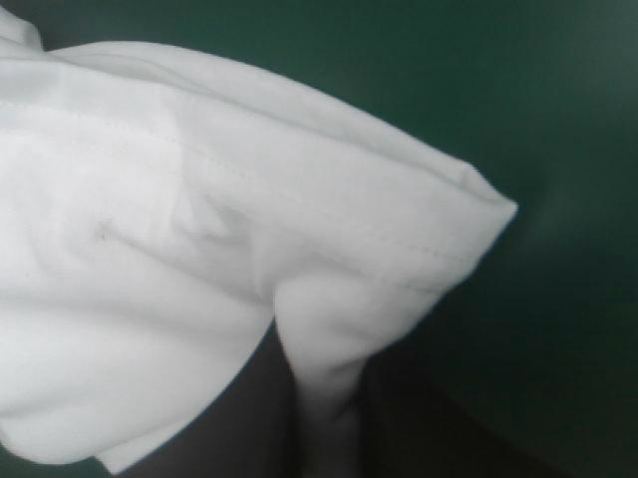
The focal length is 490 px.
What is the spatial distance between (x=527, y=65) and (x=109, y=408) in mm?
135

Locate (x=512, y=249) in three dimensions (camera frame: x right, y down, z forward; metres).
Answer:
(0.040, 0.007, 0.102)

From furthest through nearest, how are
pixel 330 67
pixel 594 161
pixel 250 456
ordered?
pixel 330 67
pixel 594 161
pixel 250 456

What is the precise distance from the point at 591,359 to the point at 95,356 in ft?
0.402

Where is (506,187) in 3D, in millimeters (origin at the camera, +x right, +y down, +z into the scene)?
(39, -6, 101)

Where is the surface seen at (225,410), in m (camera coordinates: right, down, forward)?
(-0.014, 0.030, 0.077)

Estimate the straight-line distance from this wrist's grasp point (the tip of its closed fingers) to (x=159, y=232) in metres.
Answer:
0.052

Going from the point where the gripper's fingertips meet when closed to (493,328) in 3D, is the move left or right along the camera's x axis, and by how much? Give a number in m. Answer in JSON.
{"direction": "right", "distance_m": 0.036}

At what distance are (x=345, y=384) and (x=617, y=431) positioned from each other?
5.4 centimetres

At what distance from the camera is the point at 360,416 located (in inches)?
3.83

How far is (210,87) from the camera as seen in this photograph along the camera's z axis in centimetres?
13.2

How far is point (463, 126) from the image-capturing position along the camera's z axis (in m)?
0.104

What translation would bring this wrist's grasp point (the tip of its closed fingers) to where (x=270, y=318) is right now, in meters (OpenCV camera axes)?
(-0.013, -0.006, 0.003)

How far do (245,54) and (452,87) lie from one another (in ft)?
0.186

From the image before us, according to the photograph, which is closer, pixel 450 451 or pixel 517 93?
pixel 450 451

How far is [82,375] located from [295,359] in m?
0.078

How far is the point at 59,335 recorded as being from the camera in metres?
0.140

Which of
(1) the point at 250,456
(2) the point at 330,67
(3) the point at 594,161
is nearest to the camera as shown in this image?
(1) the point at 250,456

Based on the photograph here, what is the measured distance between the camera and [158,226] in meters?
0.131

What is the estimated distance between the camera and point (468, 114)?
0.103 m

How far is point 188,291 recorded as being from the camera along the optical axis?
0.428 ft

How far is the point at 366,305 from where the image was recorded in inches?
4.00

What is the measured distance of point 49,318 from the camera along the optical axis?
0.142 m

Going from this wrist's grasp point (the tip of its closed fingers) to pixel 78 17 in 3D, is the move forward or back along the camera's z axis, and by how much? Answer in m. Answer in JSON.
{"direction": "forward", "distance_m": 0.042}

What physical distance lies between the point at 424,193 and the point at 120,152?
83mm

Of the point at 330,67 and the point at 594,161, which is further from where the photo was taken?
the point at 330,67

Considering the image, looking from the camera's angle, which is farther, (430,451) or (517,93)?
(517,93)
